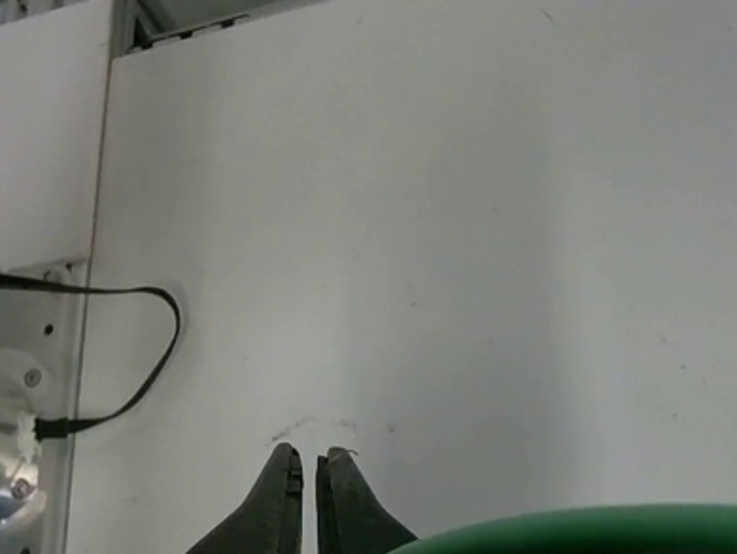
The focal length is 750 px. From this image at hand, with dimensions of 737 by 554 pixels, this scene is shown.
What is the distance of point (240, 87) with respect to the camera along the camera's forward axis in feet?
1.451

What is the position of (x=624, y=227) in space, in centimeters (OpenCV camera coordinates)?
(11.5, -2.2, 34.6)

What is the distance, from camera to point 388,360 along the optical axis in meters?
0.348

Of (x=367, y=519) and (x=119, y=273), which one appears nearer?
(x=367, y=519)

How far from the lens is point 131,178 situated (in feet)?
1.432

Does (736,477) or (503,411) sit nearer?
(736,477)

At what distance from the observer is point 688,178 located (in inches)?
13.68

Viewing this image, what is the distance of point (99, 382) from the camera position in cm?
38.5

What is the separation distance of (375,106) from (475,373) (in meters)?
0.160

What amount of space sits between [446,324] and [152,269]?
0.552 feet

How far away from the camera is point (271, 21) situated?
1.502 ft

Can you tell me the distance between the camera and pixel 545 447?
31.3cm

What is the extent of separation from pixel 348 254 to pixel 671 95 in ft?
0.557

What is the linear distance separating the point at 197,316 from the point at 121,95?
0.557 ft

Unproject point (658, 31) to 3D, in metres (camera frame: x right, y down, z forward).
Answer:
(0.141, -0.119, 0.384)

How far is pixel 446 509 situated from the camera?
312 mm

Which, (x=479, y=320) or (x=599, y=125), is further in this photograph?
(x=599, y=125)
